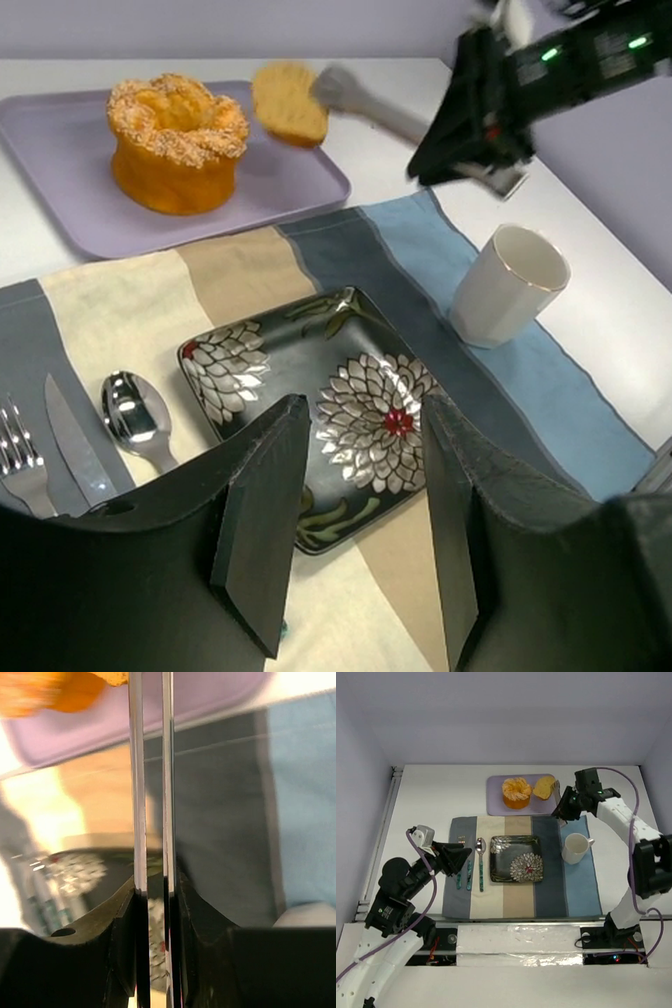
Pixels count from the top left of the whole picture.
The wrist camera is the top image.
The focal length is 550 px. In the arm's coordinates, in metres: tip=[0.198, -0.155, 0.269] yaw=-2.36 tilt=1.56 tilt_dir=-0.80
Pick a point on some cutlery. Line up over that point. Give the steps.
Cutlery: at (139, 416)
Where the gripper would land: (226, 610)
Error right in the picture ≈ -0.080 m
Error up in the picture ≈ 0.115 m
Picture right, in the arm's axes = (cos(yaw), sin(yaw)) = (cos(-2.36), sin(-2.36)) = (-0.710, -0.704)
Picture up, in the arm's axes = (-sin(yaw), cos(yaw)) = (0.704, -0.710)
Move = error right × picture right + error up × picture up = -0.080 × (-0.710, -0.704) + 0.115 × (0.704, -0.710) = (0.138, -0.025) m
New position = tip + move = (0.198, -0.155) + (0.138, -0.025) = (0.336, -0.180) m
Length of the move = √(0.138² + (-0.025)²) = 0.140 m
Already lined up (within 0.02 m)? 0.140 ≥ 0.02, so no
